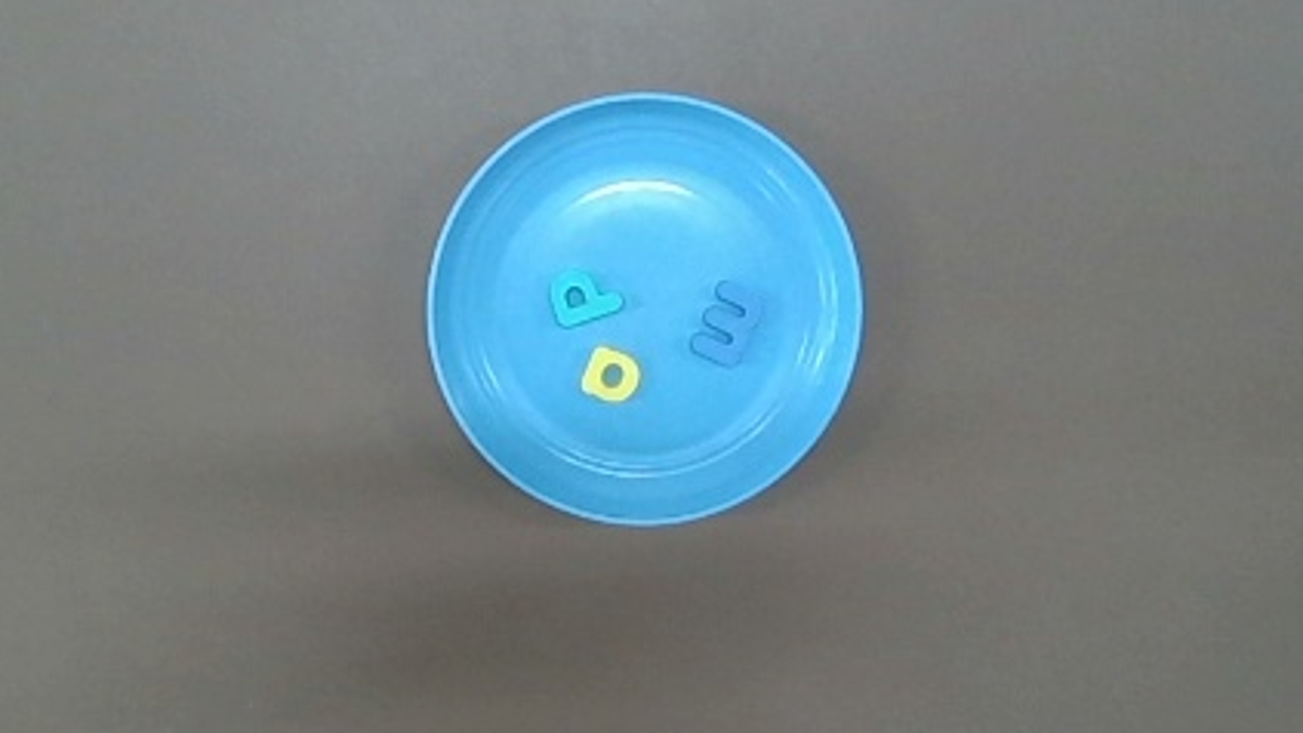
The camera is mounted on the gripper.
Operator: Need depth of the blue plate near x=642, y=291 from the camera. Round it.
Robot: 0.56 meters, roughly.
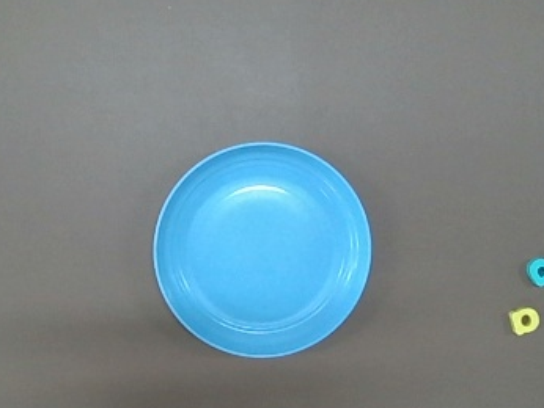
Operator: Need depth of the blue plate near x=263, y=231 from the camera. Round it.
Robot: 0.57 meters, roughly.
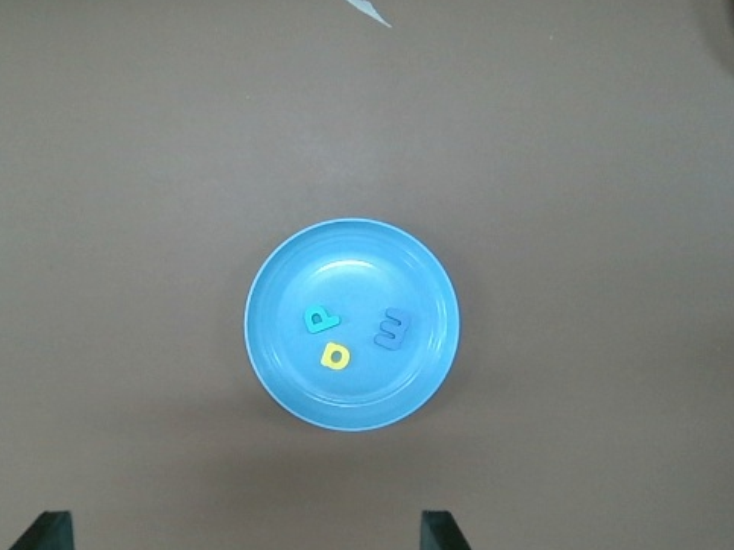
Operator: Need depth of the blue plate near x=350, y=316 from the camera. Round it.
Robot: 0.56 meters, roughly.
